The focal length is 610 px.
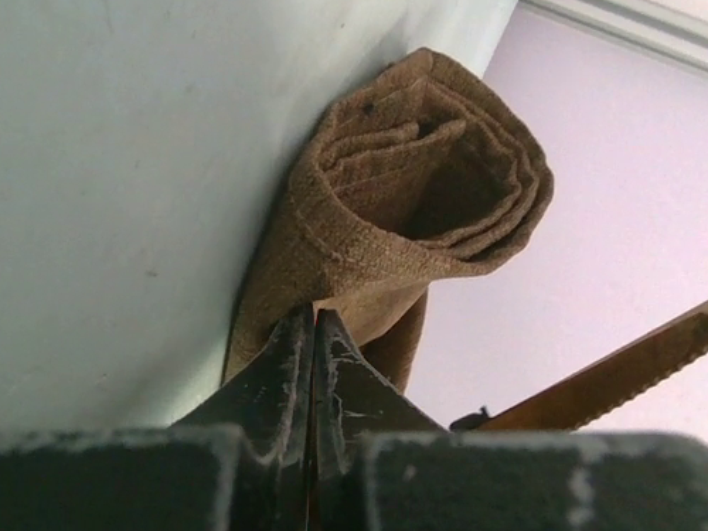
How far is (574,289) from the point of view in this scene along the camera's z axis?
53.6cm

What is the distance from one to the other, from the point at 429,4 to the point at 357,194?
0.074 metres

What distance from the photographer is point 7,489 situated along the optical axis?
0.031 metres

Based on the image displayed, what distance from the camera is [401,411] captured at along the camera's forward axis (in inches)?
3.35

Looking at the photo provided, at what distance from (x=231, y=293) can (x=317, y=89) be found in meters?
0.044

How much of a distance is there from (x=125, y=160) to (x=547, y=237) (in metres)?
0.515

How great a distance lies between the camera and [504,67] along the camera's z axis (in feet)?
1.794

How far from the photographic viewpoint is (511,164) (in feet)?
0.552

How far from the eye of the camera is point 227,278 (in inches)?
4.49

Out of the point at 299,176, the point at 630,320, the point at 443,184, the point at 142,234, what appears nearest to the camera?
the point at 142,234

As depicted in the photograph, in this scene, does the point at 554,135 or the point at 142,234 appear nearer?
the point at 142,234

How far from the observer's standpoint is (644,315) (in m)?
0.528

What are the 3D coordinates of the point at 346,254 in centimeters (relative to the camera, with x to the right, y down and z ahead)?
(-0.2, -0.2, 12.0)

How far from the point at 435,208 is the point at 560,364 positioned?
1.339 ft

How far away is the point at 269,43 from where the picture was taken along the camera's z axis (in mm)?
86

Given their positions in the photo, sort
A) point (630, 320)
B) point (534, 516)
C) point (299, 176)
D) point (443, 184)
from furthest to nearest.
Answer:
point (630, 320)
point (443, 184)
point (299, 176)
point (534, 516)

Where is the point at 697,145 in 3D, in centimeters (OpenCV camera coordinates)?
(29.0, -10.2, 52.5)

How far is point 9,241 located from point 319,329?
80mm

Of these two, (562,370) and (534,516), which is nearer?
(534,516)

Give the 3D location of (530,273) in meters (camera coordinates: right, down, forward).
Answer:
(0.153, 0.007, 0.540)

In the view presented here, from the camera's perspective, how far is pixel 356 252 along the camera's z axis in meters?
0.121

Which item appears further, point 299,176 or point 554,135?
point 554,135
